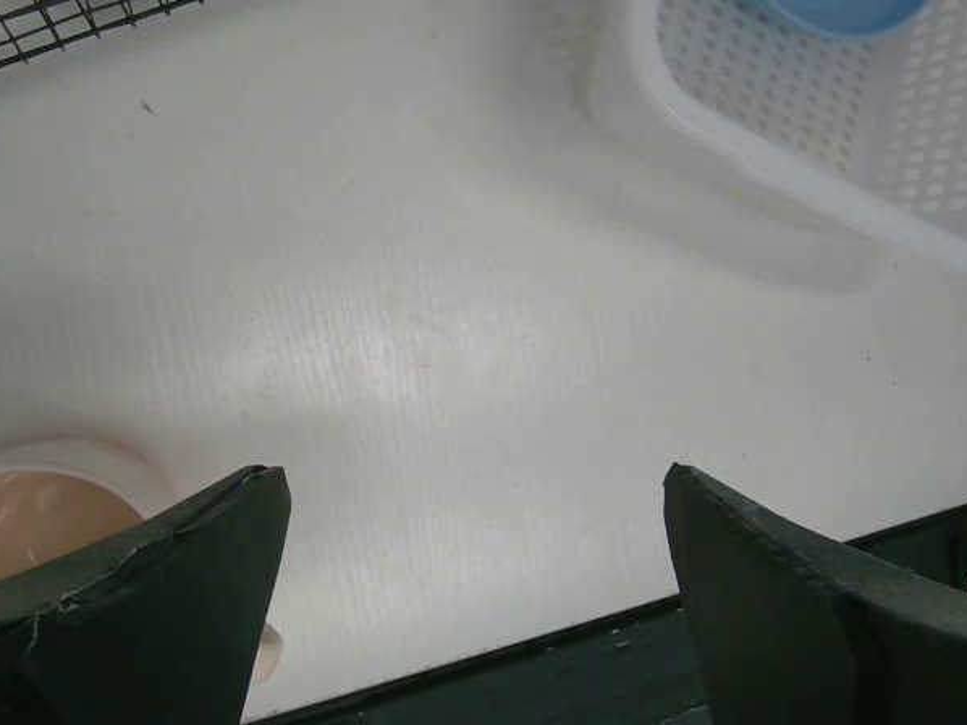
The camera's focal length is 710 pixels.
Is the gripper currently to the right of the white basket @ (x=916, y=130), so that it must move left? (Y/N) N.
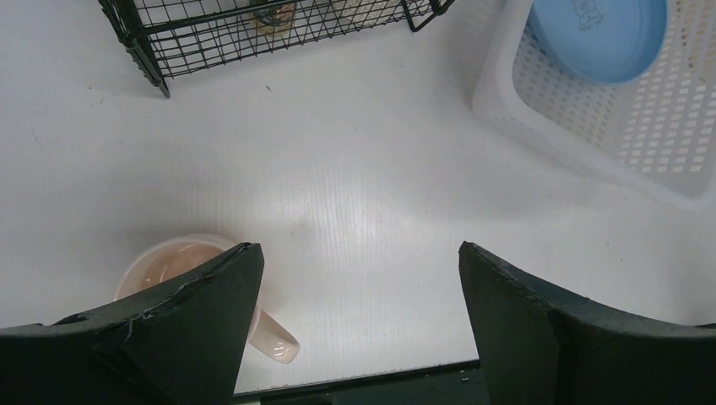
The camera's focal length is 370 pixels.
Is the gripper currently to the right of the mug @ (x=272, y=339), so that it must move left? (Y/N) Y.
